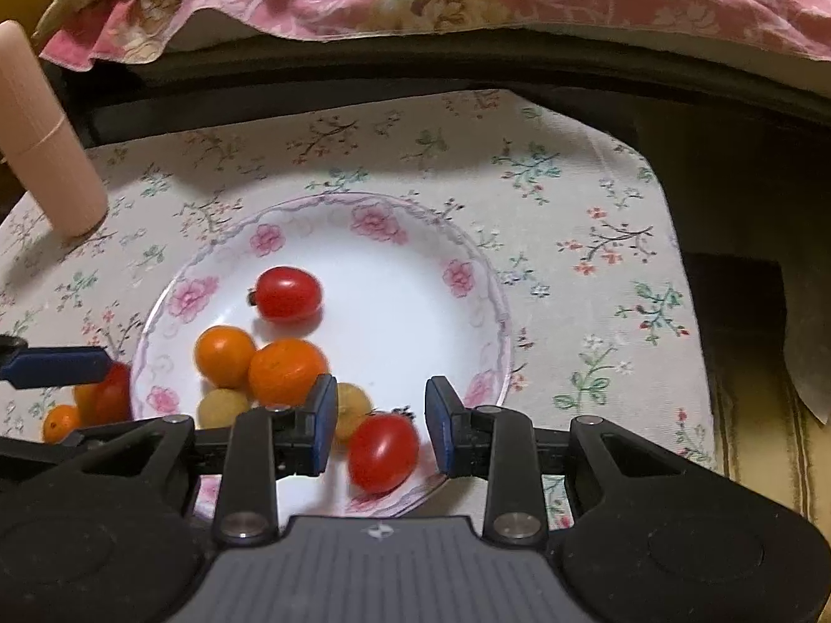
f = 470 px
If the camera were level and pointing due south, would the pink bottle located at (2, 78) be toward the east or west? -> east
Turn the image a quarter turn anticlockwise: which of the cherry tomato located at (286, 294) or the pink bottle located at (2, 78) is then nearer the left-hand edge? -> the pink bottle
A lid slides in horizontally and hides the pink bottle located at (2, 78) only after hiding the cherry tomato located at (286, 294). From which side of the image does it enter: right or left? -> right
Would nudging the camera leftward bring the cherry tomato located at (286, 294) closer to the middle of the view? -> yes
